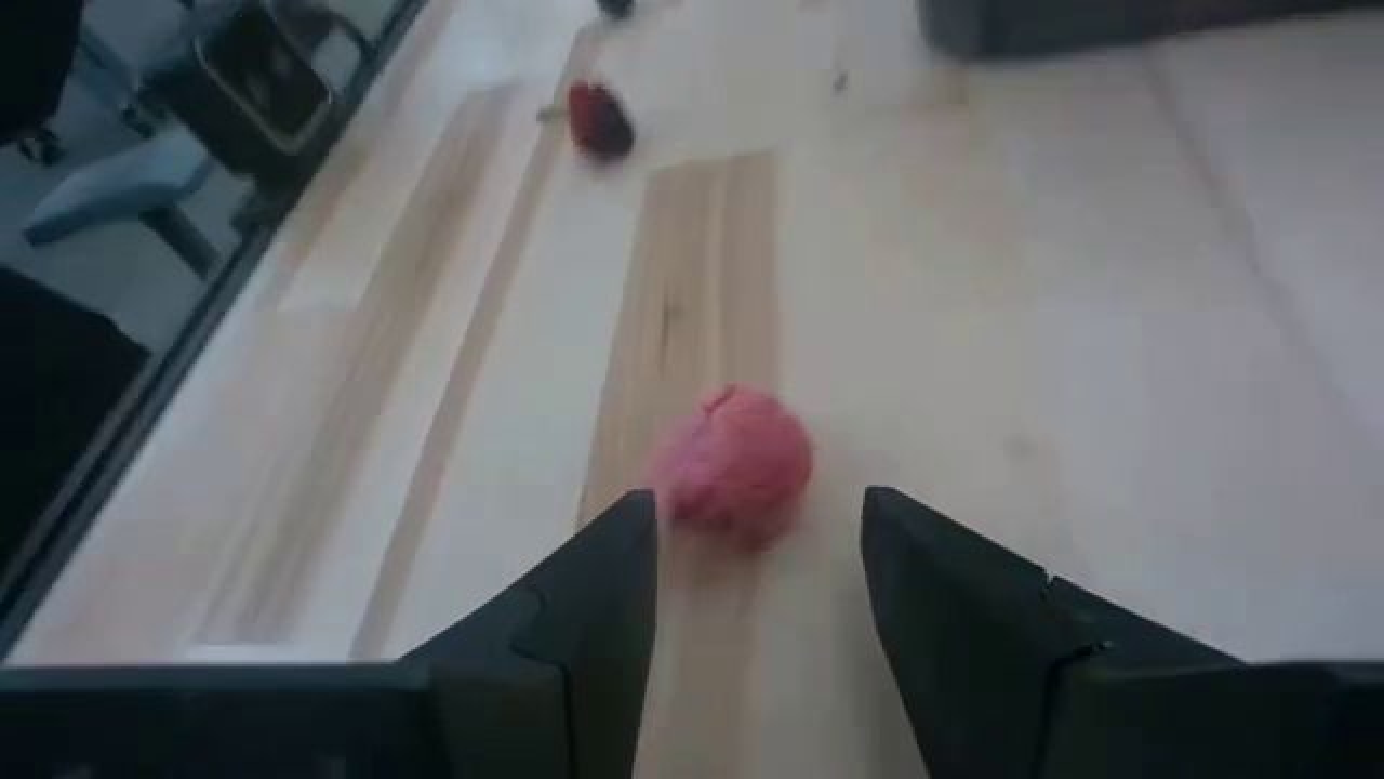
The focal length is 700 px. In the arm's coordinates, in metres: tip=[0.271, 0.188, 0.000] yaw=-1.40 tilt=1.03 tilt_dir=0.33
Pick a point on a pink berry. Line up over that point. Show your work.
Pink berry: at (734, 459)
Where the gripper would land: (782, 562)
Gap right in the image ≈ -0.004 m
Gap up in the image ≈ 0.010 m
Image right, in the arm's axes = (cos(yaw), sin(yaw)) = (cos(-1.40), sin(-1.40)) = (0.170, -0.985)
Image up, in the arm's axes = (-sin(yaw), cos(yaw)) = (0.985, 0.170)
Move = gap right * image right + gap up * image up = -0.004 * (0.170, -0.985) + 0.010 * (0.985, 0.170) = (0.009, 0.006) m
Goal = tip + move = (0.271, 0.188) + (0.009, 0.006) = (0.280, 0.194) m
Distance to move = sqrt(0.009^2 + 0.006^2) = 0.011 m
Lined up already (within 0.02 m)? 0.011 < 0.02, so yes
